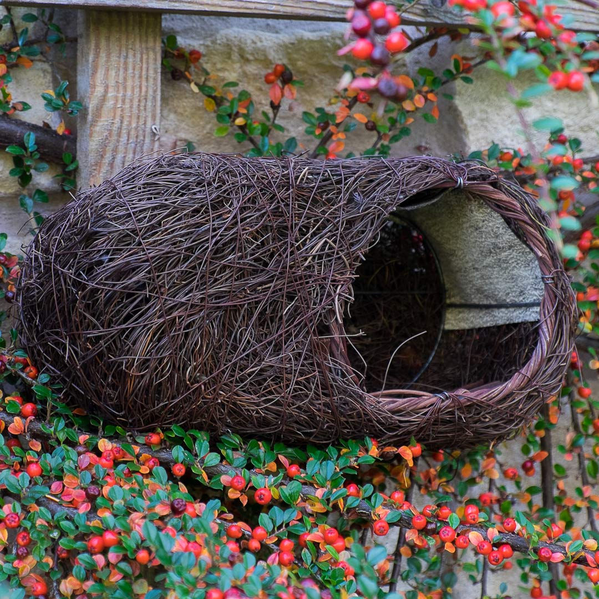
Prompt: Which one is less deep in the scene, pixel (328, 211) or pixel (36, 156)?
Response: pixel (328, 211)

Prompt: What's the camera depth reading for the woven twig nest box in centimeters? Number only.
Response: 49.9

Prompt: Say the depth of pixel (292, 78). (Unit: centimeters) Number only.
Response: 66.0

Prompt: How far do you reckon the woven twig nest box located at (287, 305) is from pixel (292, 78) in centimeters? Number only.
Response: 22.3

